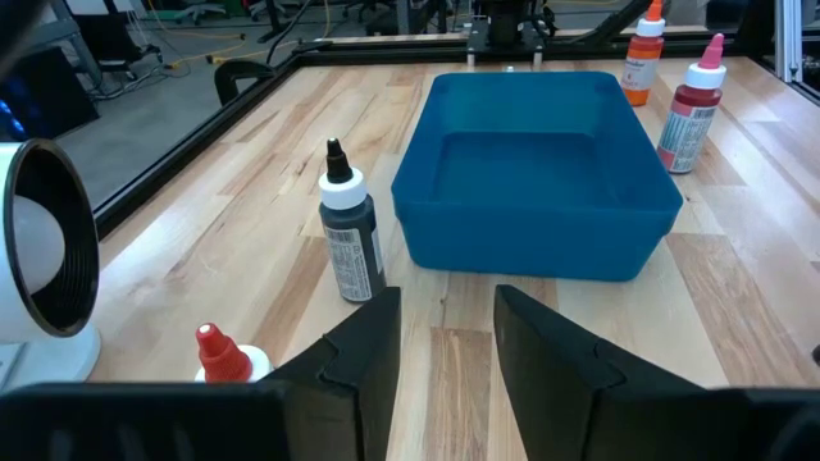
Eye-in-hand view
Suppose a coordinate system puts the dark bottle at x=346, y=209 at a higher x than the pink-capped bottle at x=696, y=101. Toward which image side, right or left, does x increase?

left

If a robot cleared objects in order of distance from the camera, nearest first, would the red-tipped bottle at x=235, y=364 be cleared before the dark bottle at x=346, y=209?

yes

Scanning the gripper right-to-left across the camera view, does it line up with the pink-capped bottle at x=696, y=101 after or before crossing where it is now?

before

